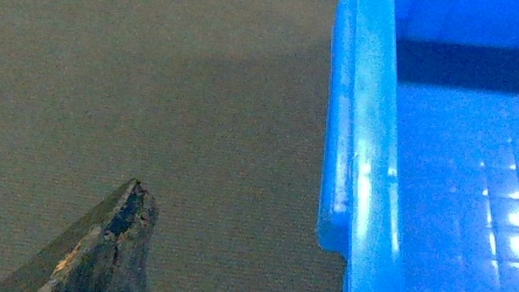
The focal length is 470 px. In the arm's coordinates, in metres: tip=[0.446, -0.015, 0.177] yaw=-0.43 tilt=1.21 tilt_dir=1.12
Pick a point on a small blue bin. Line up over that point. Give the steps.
Small blue bin: pixel (502, 44)
Spot straight below the gripper: (334, 257)
Error right in the picture: about 0.156 m
Error up in the picture: about 0.217 m
Picture right, in the arm's axes = (cos(yaw), sin(yaw)) = (cos(-0.43), sin(-0.43)) = (0.909, -0.417)
Picture up, in the arm's axes = (-sin(yaw), cos(yaw)) = (0.417, 0.909)
Move = error right * picture right + error up * picture up = 0.156 * (0.909, -0.417) + 0.217 * (0.417, 0.909) = (0.232, 0.132) m
Goal = tip + move = (0.446, -0.015) + (0.232, 0.132) = (0.678, 0.117) m
Distance to move = sqrt(0.232^2 + 0.132^2) = 0.267 m
Lined up to begin with (within 0.02 m)? 0.267 >= 0.02, so no
